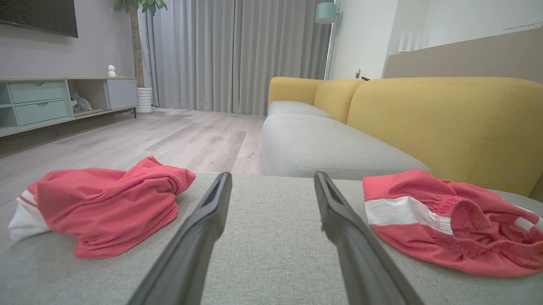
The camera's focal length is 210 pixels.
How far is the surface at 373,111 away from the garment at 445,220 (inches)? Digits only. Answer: 47.5
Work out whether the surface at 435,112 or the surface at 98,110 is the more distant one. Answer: surface at 98,110
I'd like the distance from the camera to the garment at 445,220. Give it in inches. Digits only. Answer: 9.6
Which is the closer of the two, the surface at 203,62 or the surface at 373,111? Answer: surface at 373,111
